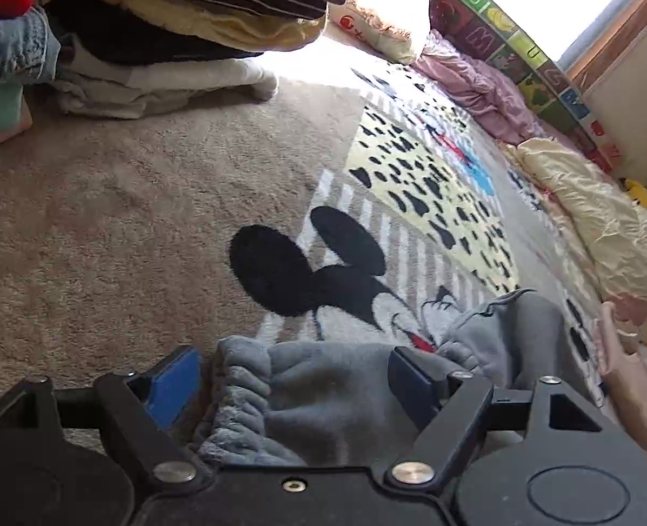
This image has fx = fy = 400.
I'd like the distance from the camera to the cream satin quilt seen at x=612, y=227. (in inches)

approx. 37 in

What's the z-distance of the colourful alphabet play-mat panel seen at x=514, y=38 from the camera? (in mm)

approx. 1390 mm

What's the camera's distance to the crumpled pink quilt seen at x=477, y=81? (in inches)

approx. 48 in

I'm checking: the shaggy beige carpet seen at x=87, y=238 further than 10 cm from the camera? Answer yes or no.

yes

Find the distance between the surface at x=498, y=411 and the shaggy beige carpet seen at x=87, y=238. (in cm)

approx. 20 cm

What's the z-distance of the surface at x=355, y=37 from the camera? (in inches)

approx. 37 in

